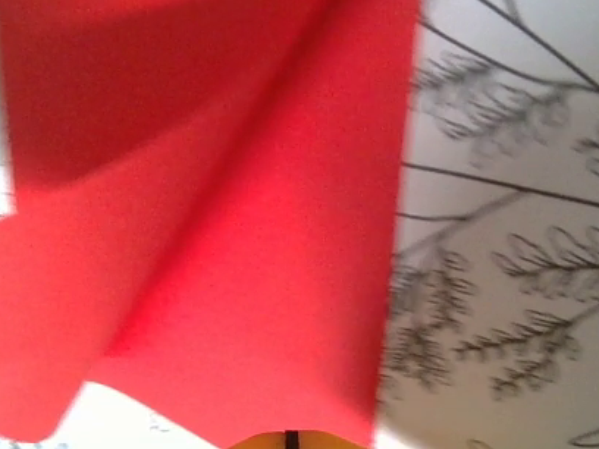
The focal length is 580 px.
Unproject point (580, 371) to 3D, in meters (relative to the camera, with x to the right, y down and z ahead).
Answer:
(0.038, 0.020, 0.077)

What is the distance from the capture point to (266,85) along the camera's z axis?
0.091 metres

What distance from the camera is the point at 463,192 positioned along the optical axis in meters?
0.080

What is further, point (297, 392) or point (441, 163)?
point (297, 392)

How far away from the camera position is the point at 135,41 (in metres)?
0.105

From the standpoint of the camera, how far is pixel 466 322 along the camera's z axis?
85 mm

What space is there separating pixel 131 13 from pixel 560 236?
0.081m

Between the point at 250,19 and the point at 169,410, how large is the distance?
87 millimetres

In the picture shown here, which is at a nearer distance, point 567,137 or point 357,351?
point 567,137

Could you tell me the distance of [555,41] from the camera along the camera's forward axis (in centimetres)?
6.9

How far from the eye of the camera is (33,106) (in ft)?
0.431

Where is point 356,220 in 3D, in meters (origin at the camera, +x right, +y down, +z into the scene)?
(0.009, -0.001, 0.089)

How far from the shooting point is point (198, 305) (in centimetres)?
11.2

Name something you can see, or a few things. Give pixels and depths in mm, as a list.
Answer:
- sheet [222, 185]: 101 mm

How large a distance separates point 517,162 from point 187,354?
0.248 feet

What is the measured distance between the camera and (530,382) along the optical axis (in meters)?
0.082

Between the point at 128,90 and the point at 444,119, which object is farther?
the point at 128,90
